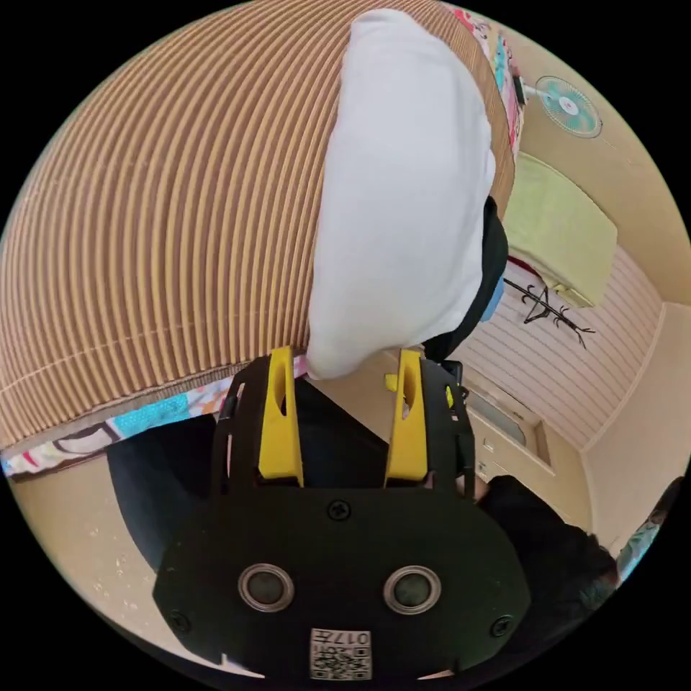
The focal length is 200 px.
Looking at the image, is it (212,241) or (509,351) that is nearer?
(212,241)

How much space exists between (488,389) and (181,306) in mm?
2435

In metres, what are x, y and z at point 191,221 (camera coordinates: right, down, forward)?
(-0.084, -0.068, 0.073)

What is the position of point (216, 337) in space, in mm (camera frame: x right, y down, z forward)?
(-93, -9, 122)

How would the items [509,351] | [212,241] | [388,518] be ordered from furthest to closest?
1. [509,351]
2. [212,241]
3. [388,518]

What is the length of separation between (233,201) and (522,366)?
7.736 ft

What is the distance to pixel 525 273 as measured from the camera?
4.373 feet

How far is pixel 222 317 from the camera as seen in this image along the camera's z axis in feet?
0.390

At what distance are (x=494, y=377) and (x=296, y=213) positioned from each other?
93.81 inches

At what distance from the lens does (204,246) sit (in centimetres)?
8.6

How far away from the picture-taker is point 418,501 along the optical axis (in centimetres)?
4.6

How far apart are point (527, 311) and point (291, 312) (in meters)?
2.142

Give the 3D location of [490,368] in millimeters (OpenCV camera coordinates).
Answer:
(1504, 191, 1871)

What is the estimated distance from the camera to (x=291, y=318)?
16.8 cm

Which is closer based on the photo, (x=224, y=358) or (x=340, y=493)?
(x=340, y=493)

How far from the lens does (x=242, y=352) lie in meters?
0.146

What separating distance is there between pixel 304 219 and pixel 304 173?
0.110 feet

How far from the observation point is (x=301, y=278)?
0.153 m

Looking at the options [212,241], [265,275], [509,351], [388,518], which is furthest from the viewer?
[509,351]

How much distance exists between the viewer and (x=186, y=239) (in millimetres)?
77

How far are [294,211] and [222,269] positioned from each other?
6.3 centimetres

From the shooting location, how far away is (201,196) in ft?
0.227

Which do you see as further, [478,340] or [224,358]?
[478,340]
